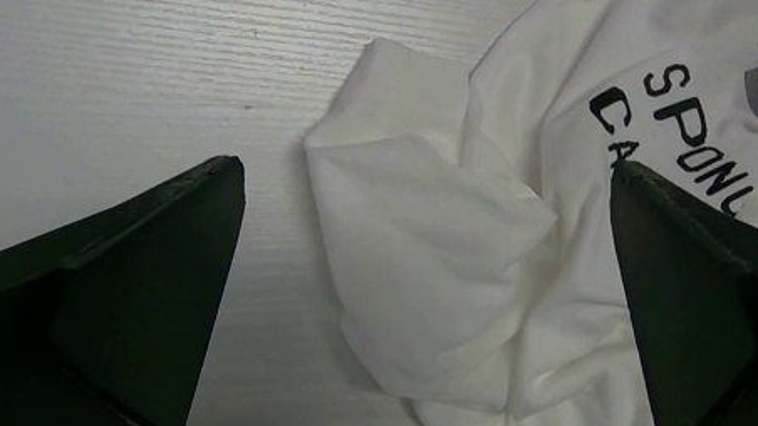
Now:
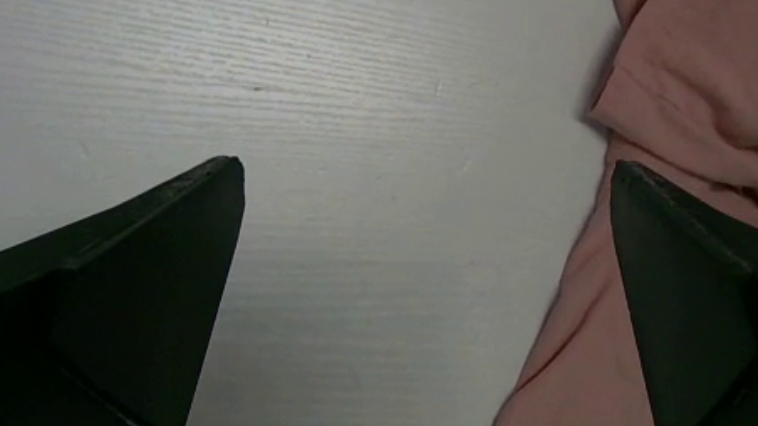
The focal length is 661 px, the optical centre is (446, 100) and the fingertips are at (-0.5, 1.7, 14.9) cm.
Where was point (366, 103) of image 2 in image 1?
[363, 113]
